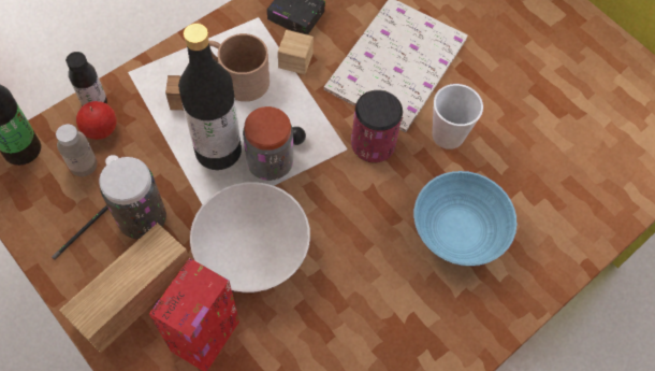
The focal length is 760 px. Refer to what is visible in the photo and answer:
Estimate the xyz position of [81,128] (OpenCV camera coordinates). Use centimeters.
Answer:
(-38.8, -9.0, 120.8)

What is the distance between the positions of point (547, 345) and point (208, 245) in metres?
0.97

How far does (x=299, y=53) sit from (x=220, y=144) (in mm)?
230

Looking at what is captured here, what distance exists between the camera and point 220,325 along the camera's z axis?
102.3 centimetres

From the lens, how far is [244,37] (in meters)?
1.26

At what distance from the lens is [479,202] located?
120.0 cm

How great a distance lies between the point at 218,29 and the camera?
135.4 centimetres

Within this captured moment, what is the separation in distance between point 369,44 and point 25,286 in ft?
3.35

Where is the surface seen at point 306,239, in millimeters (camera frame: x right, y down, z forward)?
(-31, 80, 1126)

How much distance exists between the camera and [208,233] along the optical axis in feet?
3.78

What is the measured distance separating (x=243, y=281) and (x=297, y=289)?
3.25 inches

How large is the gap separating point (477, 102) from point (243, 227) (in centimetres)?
41.9

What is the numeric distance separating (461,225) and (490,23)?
41.7 cm

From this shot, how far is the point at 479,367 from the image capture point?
3.588 feet

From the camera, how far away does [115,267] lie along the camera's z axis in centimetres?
107.1

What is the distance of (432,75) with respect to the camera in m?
1.31

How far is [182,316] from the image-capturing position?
3.056 feet

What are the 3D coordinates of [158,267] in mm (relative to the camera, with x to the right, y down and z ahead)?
(-237, 115, 1073)
